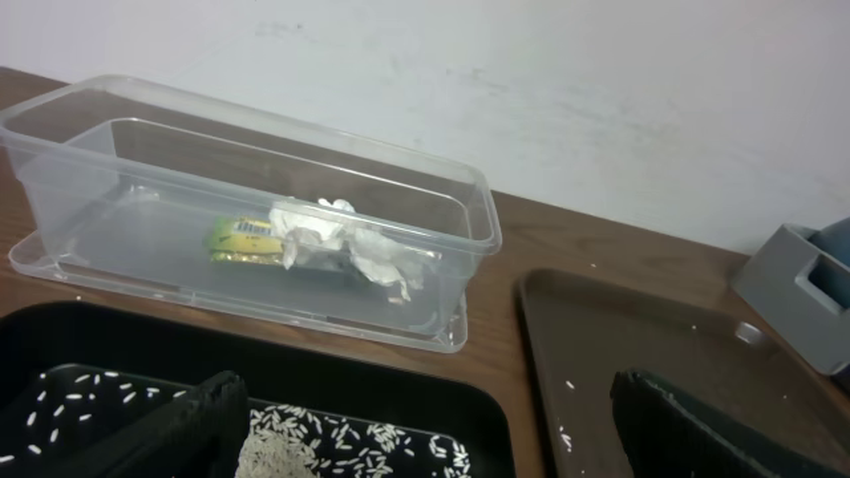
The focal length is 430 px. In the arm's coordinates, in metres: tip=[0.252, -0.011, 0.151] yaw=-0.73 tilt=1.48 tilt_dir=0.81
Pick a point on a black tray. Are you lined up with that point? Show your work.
Black tray: pixel (69, 340)
Where the gripper would land if it went straight down: below the picture
Gap right in the picture ≈ -0.165 m
Gap up in the picture ≈ 0.111 m
Picture right, in the arm's axes = (cos(yaw), sin(yaw)) = (cos(-0.73), sin(-0.73)) = (0.745, -0.667)
Picture up, in the arm's axes = (-sin(yaw), cos(yaw)) = (0.667, 0.745)
Move = gap right × picture right + gap up × picture up = -0.165 × (0.745, -0.667) + 0.111 × (0.667, 0.745) = (-0.049, 0.193) m
Target = tip + move = (0.252, -0.011) + (-0.049, 0.193) = (0.203, 0.182) m
Length of the move = √((-0.049)² + 0.193²) = 0.199 m
Lined up (within 0.02 m)? 0.199 ≥ 0.02, so no
